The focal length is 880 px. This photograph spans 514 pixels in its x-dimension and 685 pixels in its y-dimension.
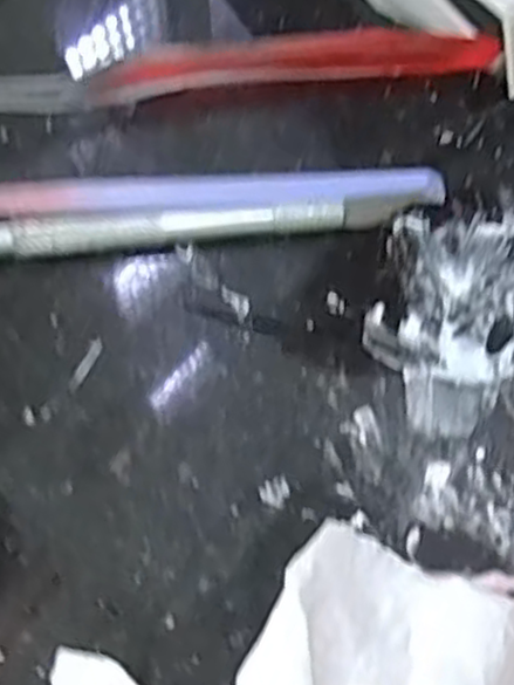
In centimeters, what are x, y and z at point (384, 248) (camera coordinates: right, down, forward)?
(3.6, -2.5, 24.4)

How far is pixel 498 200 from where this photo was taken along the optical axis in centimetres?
25.0

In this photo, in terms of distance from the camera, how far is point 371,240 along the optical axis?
9.62 inches

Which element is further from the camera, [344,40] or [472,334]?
[344,40]

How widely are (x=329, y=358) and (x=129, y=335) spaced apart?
5.3cm

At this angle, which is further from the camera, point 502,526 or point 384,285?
point 384,285

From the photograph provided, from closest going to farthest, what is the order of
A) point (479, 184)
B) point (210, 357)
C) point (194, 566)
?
point (194, 566) → point (210, 357) → point (479, 184)

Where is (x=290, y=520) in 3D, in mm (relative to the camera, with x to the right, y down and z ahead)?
(8, 43, 209)

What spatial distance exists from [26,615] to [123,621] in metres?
0.022

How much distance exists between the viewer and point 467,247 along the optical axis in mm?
243

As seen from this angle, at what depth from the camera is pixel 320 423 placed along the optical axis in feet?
0.722

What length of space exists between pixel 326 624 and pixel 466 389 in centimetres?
7.5

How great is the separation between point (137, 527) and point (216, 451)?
0.026 m

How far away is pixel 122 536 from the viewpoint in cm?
20.7

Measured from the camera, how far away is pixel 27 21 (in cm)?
29.5

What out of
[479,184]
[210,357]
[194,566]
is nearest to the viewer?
[194,566]

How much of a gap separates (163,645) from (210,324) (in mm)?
82

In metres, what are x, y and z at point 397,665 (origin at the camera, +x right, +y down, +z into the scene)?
(0.030, 0.069, 0.181)

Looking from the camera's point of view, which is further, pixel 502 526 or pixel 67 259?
pixel 67 259

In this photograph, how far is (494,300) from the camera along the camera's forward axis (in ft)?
0.774

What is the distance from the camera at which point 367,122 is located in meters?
0.263

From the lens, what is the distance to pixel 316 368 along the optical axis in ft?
0.744

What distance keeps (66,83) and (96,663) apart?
0.165 metres
